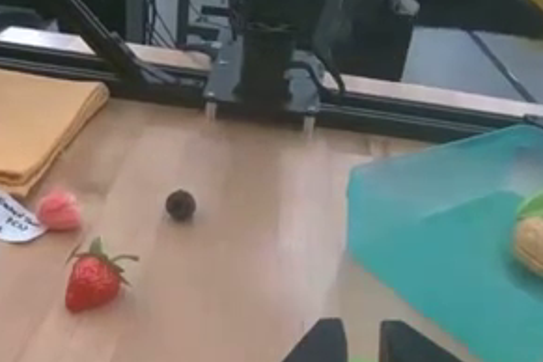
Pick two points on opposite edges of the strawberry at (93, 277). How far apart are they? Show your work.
True size ≈ 3.2 cm
Edges: (72, 269), (120, 288)
Size in the image = √((120 - 72)² + (288 - 269)²) = 52 px
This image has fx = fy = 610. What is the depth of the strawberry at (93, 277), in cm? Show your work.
Distance = focal length · true size / size in the image = 610 · 3.2 / 52 = 37.5 cm
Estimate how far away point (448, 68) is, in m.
3.447
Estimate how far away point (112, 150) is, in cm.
57.0
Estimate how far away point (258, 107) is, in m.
0.654
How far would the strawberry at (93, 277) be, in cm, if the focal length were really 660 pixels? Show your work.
Distance = focal length · true size / size in the image = 660 · 3.2 / 52 = 40.6 cm
